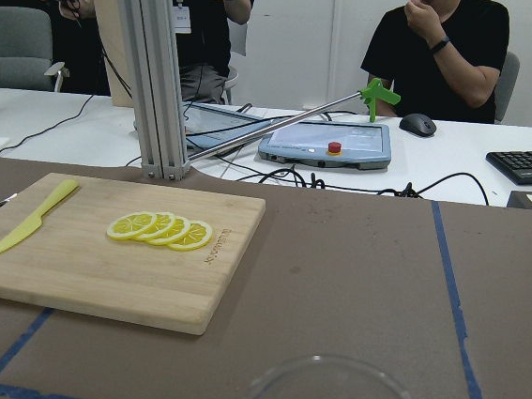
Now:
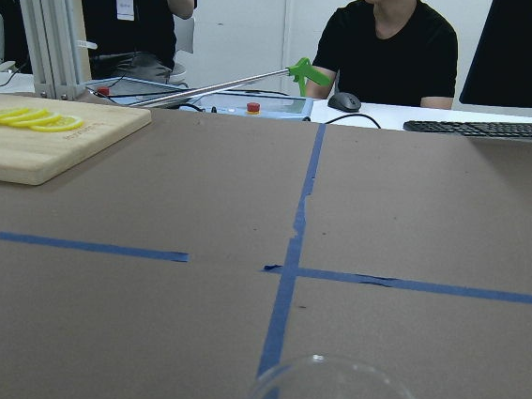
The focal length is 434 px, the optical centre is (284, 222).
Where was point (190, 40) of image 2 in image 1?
[242, 42]
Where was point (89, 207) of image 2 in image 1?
[262, 371]
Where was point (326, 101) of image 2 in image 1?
[396, 122]
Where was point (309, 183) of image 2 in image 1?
[458, 316]
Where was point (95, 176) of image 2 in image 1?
[248, 316]
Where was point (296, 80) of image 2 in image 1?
[366, 102]
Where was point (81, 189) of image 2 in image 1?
[243, 338]
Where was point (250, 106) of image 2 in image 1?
[331, 147]
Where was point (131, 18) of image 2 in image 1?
[188, 30]
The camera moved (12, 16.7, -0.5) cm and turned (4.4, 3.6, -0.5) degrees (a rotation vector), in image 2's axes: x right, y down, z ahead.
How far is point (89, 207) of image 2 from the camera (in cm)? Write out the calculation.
In image 1: (262, 371)
Lens distortion: small
With the camera's turn undone = (262, 371) rotated by (-4.4, -3.6, 0.5) degrees = (232, 410)
Shift in y = 410 - 207 = 203 px
Pixels from centre = 410 - 222 = 188 px
Depth = (focal length × move down - pixels from centre × move ahead) / shift = (434 × 16.7 - 188 × (-0.5)) / 203 = (7247.8 - (-94)) / 203 = 7341.8 / 203 = 36.2 cm
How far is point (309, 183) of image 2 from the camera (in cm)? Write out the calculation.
In image 1: (458, 316)
Lens distortion: small
With the camera's turn undone = (458, 316) rotated by (-4.4, -3.6, 0.5) degrees = (429, 350)
Shift in y = 350 - 183 = 167 px
Pixels from centre = 350 - 222 = 128 px
Depth = (focal length × move down - pixels from centre × move ahead) / shift = (434 × 16.7 - 128 × (-0.5)) / 167 = (7247.8 - (-64)) / 167 = 7311.8 / 167 = 43.8 cm
